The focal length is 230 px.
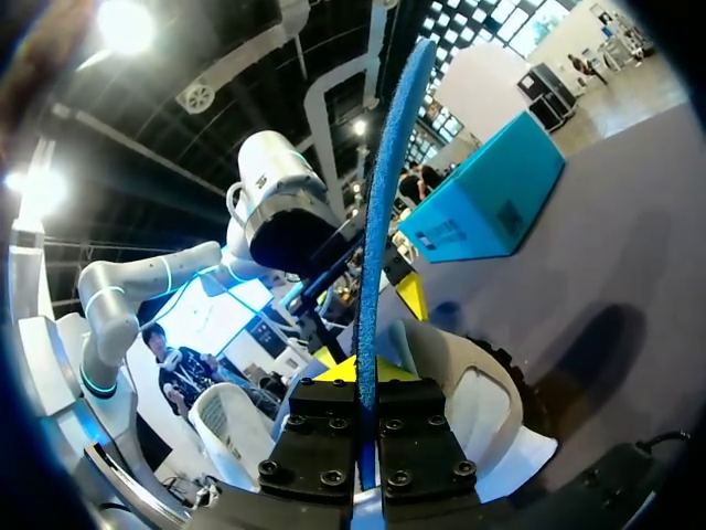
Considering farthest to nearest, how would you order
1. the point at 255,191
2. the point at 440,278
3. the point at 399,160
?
the point at 440,278 > the point at 255,191 > the point at 399,160

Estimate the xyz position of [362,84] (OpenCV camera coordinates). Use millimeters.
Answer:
(-179, -5314, 5024)

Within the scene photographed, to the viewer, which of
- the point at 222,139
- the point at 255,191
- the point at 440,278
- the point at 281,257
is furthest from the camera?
the point at 222,139

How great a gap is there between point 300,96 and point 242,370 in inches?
233.47

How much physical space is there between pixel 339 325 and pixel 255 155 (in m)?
2.614

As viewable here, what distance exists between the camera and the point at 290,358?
422.4cm

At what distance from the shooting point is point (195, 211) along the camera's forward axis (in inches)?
178.19

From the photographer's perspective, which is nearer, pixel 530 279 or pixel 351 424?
pixel 351 424

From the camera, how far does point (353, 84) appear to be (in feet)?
15.968

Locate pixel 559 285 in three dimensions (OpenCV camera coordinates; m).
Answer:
(0.191, 0.014, 0.174)

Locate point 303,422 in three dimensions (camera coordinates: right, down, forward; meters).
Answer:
(-0.022, 0.050, 0.064)

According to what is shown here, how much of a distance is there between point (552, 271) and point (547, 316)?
0.065m

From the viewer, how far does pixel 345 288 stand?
10.847 feet

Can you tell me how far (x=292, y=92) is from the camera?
4059 mm

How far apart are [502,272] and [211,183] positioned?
6306 millimetres

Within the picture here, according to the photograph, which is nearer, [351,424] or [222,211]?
[351,424]

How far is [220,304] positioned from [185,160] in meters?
4.307

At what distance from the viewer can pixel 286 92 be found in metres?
3.956

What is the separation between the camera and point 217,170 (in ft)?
14.423

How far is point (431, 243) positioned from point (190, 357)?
5.902 ft

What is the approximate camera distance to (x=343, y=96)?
508.1cm

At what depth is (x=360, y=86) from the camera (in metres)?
5.064
